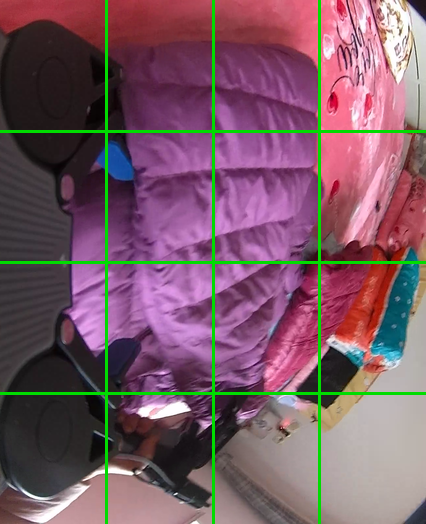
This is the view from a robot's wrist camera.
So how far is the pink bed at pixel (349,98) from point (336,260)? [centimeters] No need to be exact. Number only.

31

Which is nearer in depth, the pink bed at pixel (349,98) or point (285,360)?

pink bed at pixel (349,98)

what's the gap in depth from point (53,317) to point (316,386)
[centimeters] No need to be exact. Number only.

108

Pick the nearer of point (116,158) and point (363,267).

point (116,158)

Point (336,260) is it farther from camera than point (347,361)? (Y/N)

N

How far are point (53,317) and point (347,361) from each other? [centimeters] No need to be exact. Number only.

151

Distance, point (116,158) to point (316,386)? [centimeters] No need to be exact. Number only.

146

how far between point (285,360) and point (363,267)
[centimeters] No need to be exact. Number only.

25

